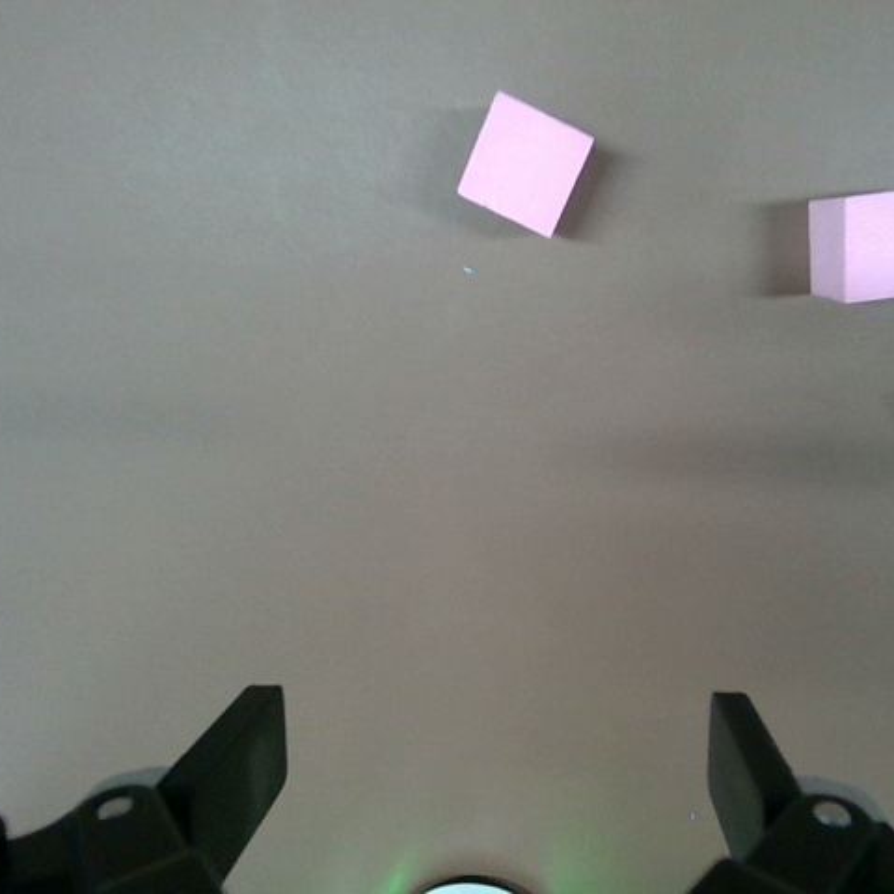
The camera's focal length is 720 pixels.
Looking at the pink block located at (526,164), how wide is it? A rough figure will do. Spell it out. six centimetres
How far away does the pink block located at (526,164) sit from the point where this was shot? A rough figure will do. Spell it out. forty centimetres
